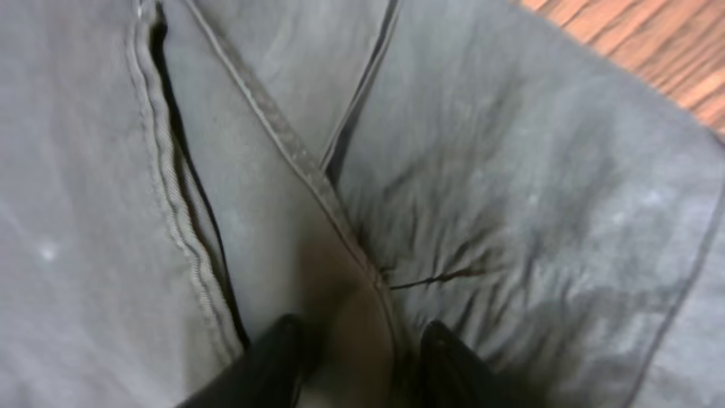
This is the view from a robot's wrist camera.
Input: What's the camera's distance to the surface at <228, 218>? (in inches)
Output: 4.9 inches.
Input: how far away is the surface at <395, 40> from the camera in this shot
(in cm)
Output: 12.3 centimeters.
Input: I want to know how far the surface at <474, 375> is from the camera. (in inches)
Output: 2.5 inches.
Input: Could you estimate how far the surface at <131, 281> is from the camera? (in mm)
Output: 136 millimeters.
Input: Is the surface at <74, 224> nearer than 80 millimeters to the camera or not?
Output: No.
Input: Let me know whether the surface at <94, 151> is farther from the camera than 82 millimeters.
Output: Yes.
